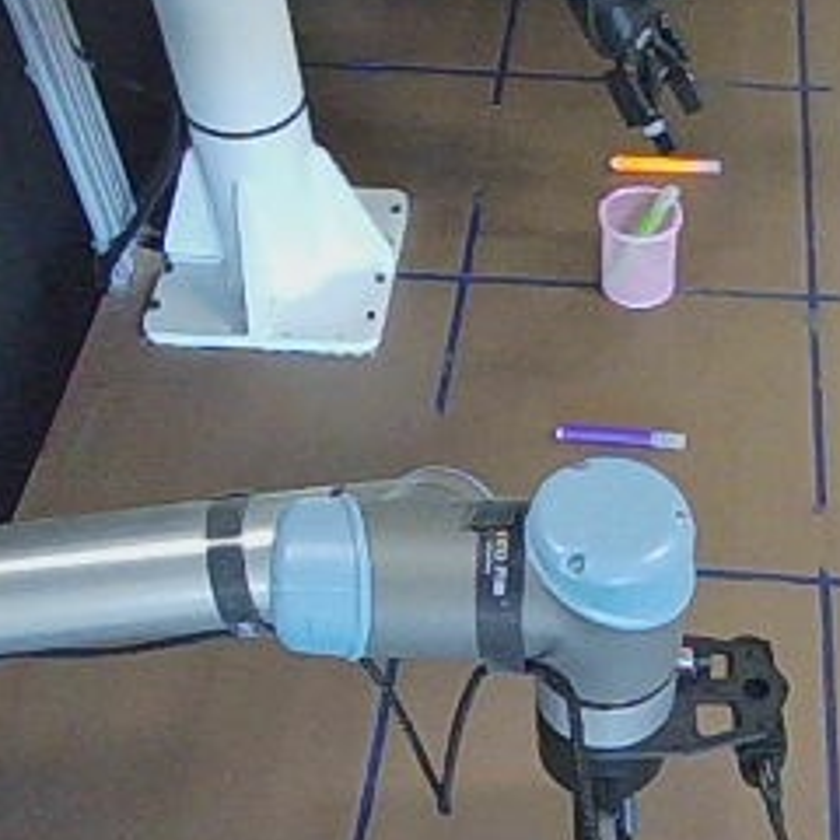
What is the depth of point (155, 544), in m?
0.713
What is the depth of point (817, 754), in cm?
113.2
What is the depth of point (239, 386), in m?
1.383
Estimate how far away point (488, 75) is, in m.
1.709
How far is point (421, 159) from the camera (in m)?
1.612
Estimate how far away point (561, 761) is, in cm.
69.9
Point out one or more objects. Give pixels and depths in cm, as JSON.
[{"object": "orange highlighter pen", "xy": [624, 162], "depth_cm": 160.4}, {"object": "white pillar with base", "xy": [271, 246], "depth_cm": 138.3}, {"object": "purple highlighter pen", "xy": [656, 439], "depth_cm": 133.5}, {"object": "pink mesh pen holder", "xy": [638, 243], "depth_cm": 138.2}]
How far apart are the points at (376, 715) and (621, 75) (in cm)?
65.8
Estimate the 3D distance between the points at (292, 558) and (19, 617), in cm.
22.9
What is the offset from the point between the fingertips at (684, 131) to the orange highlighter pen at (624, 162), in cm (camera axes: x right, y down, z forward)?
-5.4, -5.5, 25.9
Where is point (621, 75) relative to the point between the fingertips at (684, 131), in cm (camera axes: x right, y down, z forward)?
-6.8, -2.0, -9.3
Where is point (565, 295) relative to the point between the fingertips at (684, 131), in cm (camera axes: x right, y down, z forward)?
-12.5, 14.3, 12.0
